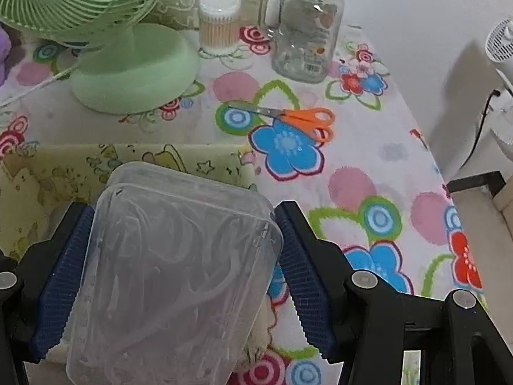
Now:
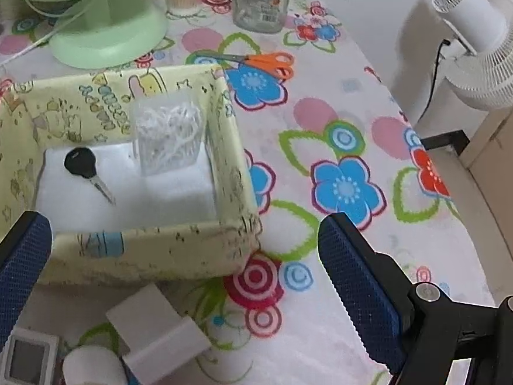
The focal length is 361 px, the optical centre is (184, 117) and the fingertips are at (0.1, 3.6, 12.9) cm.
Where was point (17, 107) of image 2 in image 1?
[19, 171]
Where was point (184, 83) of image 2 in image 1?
[206, 164]
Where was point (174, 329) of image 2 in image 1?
out of view
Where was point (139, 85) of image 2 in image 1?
[154, 162]
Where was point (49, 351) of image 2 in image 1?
out of view
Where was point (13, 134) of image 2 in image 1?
[14, 200]
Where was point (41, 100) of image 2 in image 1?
[46, 166]
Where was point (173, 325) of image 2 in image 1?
out of view
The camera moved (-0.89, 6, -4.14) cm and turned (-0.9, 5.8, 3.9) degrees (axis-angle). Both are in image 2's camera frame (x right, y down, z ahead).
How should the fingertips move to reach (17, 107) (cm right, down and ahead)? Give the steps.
In image 1: (19, 171)
Lens distortion: too large to triangulate
Depth by eye ≈ 30.2 cm
Right of the camera ≈ -15.1 cm
Down from the camera ≈ -0.9 cm
Offset = (right, down, depth) - fingertips = (-15.1, -0.9, 30.2) - (0.1, 3.6, 12.9) = (-15.2, -4.5, 17.3) cm
Between the fingers? no
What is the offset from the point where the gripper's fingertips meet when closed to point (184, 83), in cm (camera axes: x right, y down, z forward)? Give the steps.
In image 1: (206, 164)
Lens distortion: small
Without the rotation = (206, 164) rotated by (0.9, -5.8, -3.9) degrees = (172, 158)
Parallax in y = 158 - 83 = 75 px
Pixels from centre = 158 - 117 = 41 px
Depth = (focal length · move down - pixels from centre · move ahead) / parallax = (361 · 6 - 41 · (-4.14)) / 75 = (2166 - (-169.74)) / 75 = 2335.74 / 75 = 31.1 cm
Right of the camera = (x - centre x) · depth / focal length = (184 - 184) · 31.1 / 361 = 0.0 cm
Down from the camera = (y - centre y) · depth / focal length = (83 - 117) · 31.1 / 361 = -2.9 cm
Offset = (right, down, depth) - fingertips = (0.0, -2.9, 31.1) - (0.1, 3.6, 12.9) = (-0.1, -6.5, 18.2) cm
Between the fingers? no
